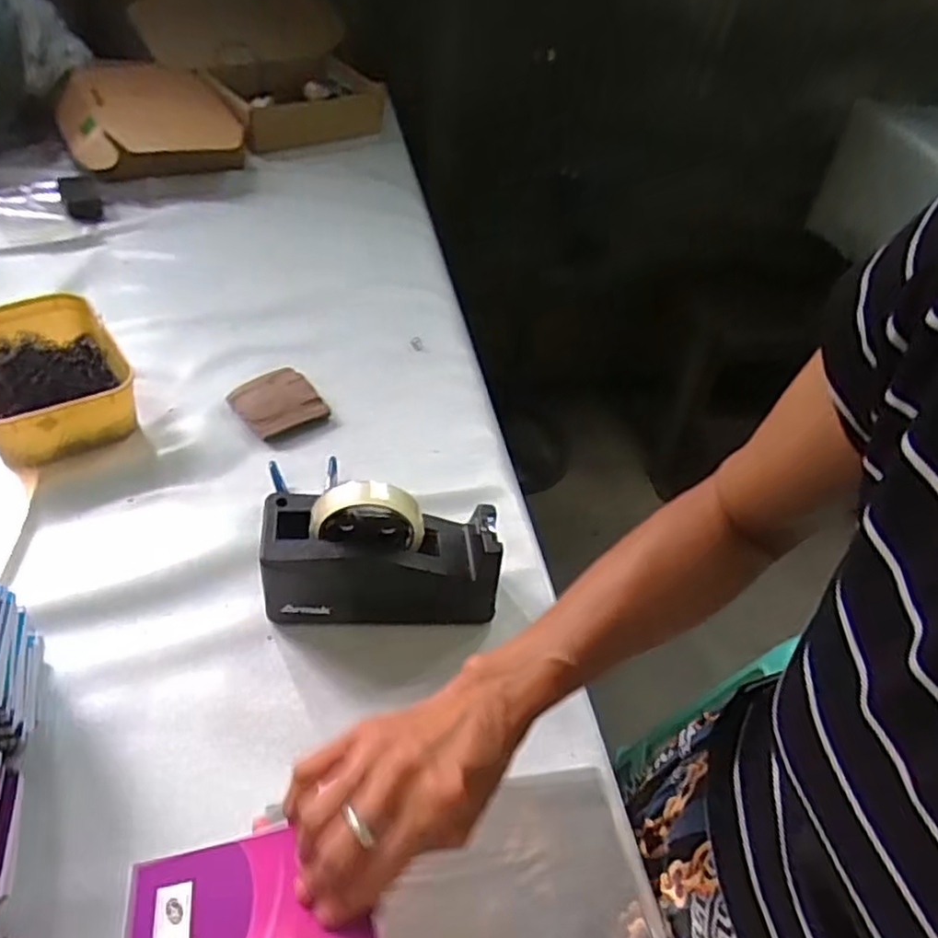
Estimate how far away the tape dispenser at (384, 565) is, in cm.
58.0
